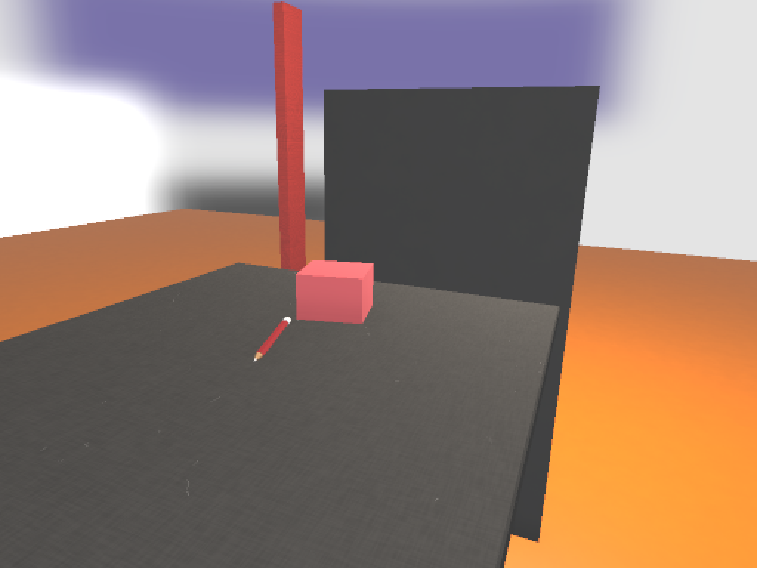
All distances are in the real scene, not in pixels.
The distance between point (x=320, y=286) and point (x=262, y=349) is 128 millimeters.
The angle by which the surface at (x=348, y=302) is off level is 90°.
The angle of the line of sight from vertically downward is 74°.
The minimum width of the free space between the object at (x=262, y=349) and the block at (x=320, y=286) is 16 millimeters.
